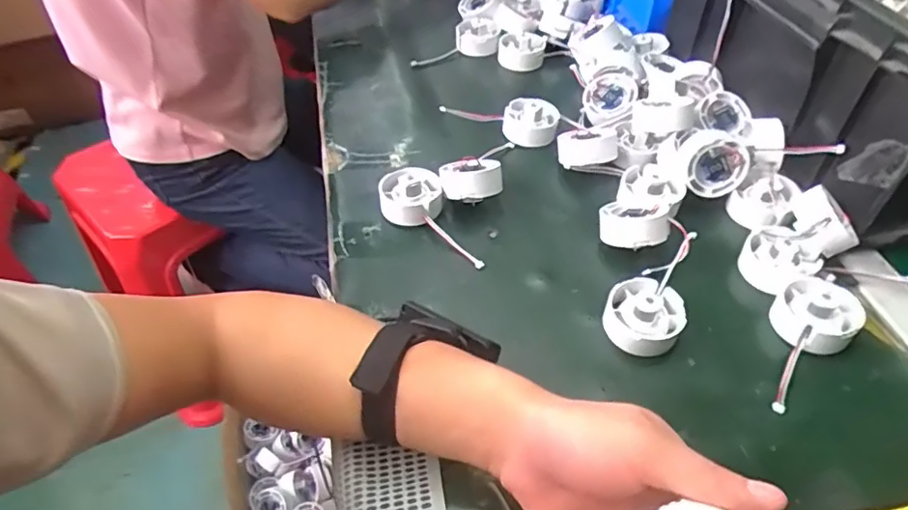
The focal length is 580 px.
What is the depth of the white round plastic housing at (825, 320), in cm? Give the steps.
Edges: (776, 296), (856, 335)
True size ≈ 6.6 cm
Apparent size = √((856 - 776)² + (335 - 296)²) = 89 px
Depth = focal length · true size / apparent size = 580 · 6.6 / 89 = 43.0 cm
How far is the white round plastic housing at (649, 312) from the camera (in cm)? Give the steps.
Edges: (601, 318), (687, 318)
True size ≈ 6.4 cm
Apparent size = 687 - 601 = 86 px
Depth = focal length · true size / apparent size = 580 · 6.4 / 86 = 43.2 cm
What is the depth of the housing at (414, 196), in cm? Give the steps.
Edges: (378, 196), (443, 196)
True size ≈ 5.8 cm
Apparent size = 443 - 378 = 65 px
Depth = focal length · true size / apparent size = 580 · 5.8 / 65 = 51.8 cm
